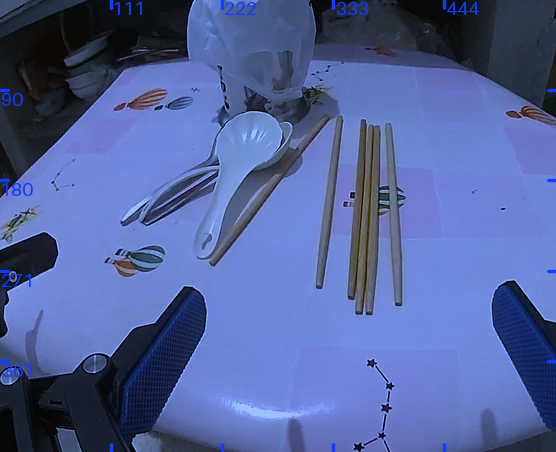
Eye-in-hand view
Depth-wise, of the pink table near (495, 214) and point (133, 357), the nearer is point (133, 357).
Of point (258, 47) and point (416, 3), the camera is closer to point (258, 47).
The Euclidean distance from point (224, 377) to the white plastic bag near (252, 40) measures 30 cm.
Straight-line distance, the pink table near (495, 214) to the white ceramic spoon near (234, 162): 24 cm.
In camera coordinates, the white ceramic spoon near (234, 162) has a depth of 33 cm.
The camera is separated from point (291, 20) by 32 cm.
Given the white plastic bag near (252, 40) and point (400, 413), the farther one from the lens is the white plastic bag near (252, 40).
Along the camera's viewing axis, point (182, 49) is 76 cm out.
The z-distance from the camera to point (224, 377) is 21 cm.
